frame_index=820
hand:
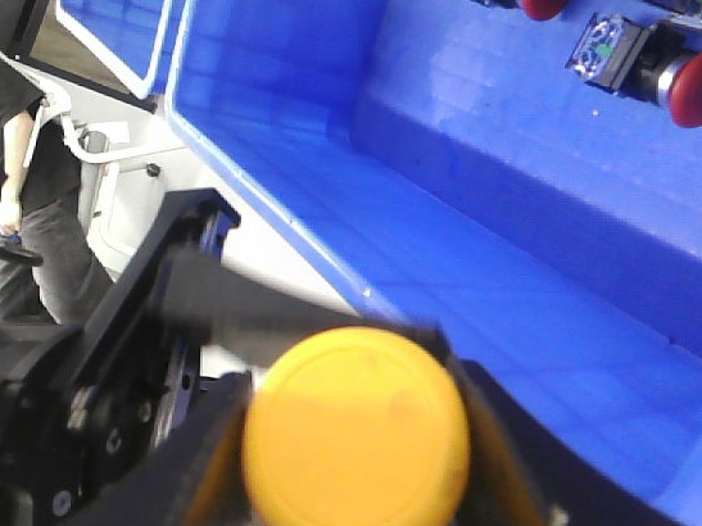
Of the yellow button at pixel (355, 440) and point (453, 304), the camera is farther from point (453, 304).
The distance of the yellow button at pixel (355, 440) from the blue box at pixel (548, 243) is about 0.320 m.
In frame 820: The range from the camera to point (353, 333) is 0.099 m.
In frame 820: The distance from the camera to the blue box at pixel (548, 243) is 0.385 m.
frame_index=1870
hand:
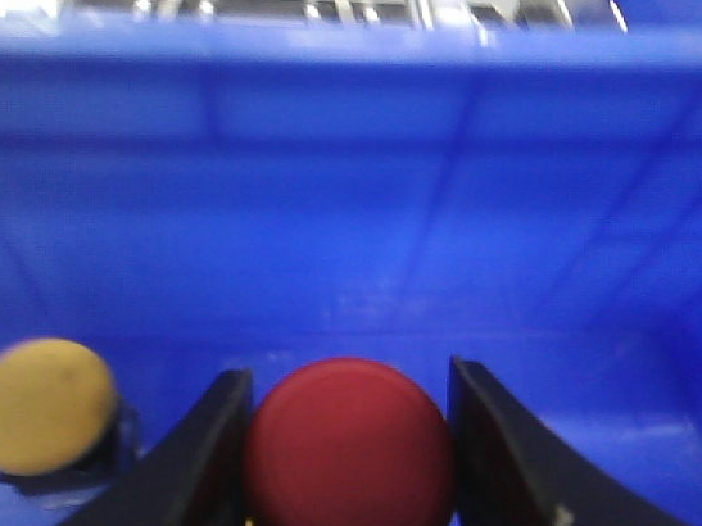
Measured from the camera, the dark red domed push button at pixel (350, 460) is 0.101 m away.
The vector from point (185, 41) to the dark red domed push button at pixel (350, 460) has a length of 0.104 m.
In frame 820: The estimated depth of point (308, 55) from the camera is 0.511 m.
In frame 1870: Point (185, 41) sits 0.148 m from the camera.
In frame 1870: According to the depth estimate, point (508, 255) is 0.222 m from the camera.
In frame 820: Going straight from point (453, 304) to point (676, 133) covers 0.153 m.
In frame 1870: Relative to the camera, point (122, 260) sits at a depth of 0.205 m.
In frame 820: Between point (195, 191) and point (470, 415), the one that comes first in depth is point (470, 415).
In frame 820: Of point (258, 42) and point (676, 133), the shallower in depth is point (676, 133).
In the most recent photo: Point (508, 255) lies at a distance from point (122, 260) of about 0.131 m.
